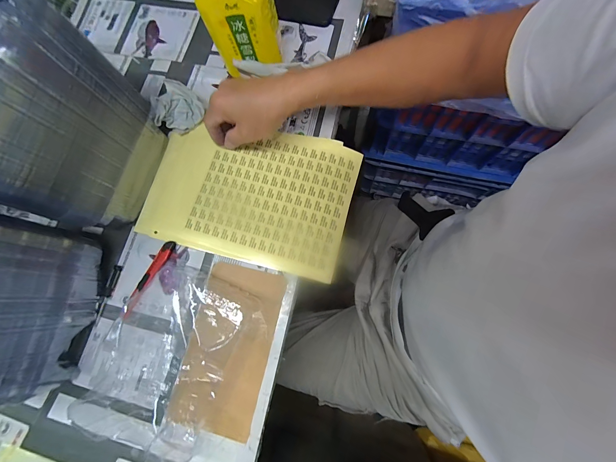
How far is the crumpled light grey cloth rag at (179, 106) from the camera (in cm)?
43.1
